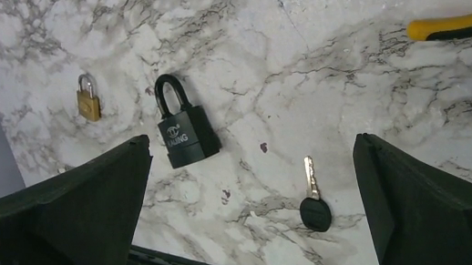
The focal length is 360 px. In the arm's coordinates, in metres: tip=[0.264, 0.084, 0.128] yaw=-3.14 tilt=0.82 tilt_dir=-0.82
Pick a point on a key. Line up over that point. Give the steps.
Key: pixel (314, 210)
Going straight down, the gripper lands at: (362, 81)
Gap right in the image ≈ -0.031 m
Gap up in the image ≈ -0.113 m
Image right, in the arm's axes = (cos(yaw), sin(yaw)) = (cos(-3.14), sin(-3.14)) = (-1.000, -0.002)
Image up, in the arm's axes = (-sin(yaw), cos(yaw)) = (0.002, -1.000)
Move = gap right * image right + gap up * image up = -0.031 * (-1.000, -0.002) + (-0.113) * (0.002, -1.000) = (0.031, 0.113) m
Goal = tip + move = (0.264, 0.084) + (0.031, 0.113) = (0.295, 0.197) m
Distance to move = sqrt(0.031^2 + 0.113^2) = 0.117 m
Lined up already (within 0.02 m)? 0.117 >= 0.02, so no
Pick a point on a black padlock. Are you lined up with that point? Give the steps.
Black padlock: pixel (190, 140)
Going straight down, the gripper lands at: (362, 81)
Gap right in the image ≈ -0.145 m
Gap up in the image ≈ -0.071 m
Image right, in the arm's axes = (cos(yaw), sin(yaw)) = (cos(-3.14), sin(-3.14)) = (-1.000, -0.002)
Image up, in the arm's axes = (-sin(yaw), cos(yaw)) = (0.002, -1.000)
Move = gap right * image right + gap up * image up = -0.145 * (-1.000, -0.002) + (-0.071) * (0.002, -1.000) = (0.145, 0.071) m
Goal = tip + move = (0.264, 0.084) + (0.145, 0.071) = (0.409, 0.155) m
Distance to move = sqrt(0.145^2 + 0.071^2) = 0.161 m
Lined up (within 0.02 m)? 0.161 >= 0.02, so no
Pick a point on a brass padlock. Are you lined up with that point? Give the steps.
Brass padlock: pixel (87, 101)
Going straight down, the gripper lands at: (362, 81)
Gap right in the image ≈ -0.343 m
Gap up in the image ≈ -0.072 m
Image right, in the arm's axes = (cos(yaw), sin(yaw)) = (cos(-3.14), sin(-3.14)) = (-1.000, -0.002)
Image up, in the arm's axes = (-sin(yaw), cos(yaw)) = (0.002, -1.000)
Move = gap right * image right + gap up * image up = -0.343 * (-1.000, -0.002) + (-0.072) * (0.002, -1.000) = (0.343, 0.073) m
Goal = tip + move = (0.264, 0.084) + (0.343, 0.073) = (0.607, 0.157) m
Distance to move = sqrt(0.343^2 + 0.073^2) = 0.351 m
Lined up (within 0.02 m)? 0.351 >= 0.02, so no
